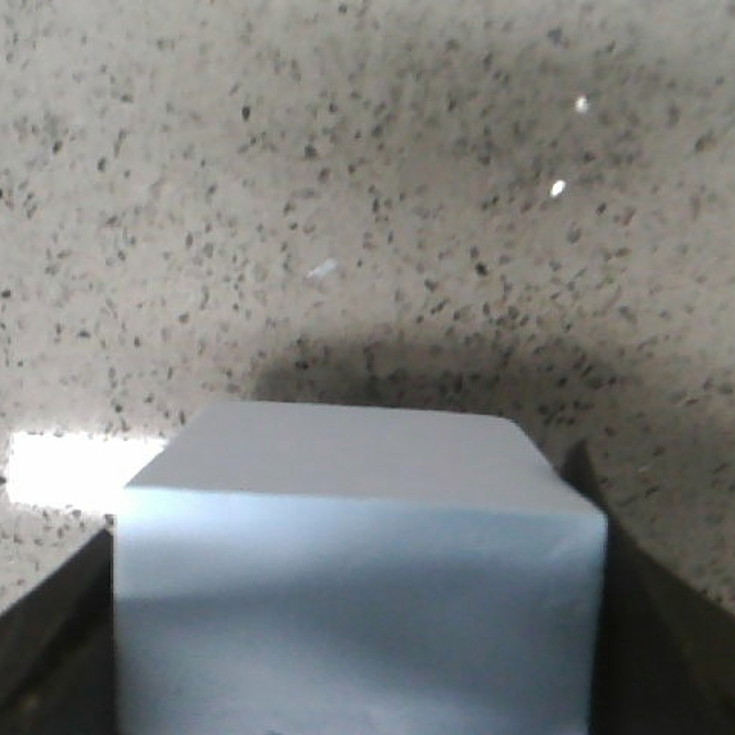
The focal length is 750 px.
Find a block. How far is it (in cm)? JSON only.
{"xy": [336, 570], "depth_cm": 8.8}
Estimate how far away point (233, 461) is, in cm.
10.0
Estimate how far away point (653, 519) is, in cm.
16.4
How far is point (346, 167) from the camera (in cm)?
16.3
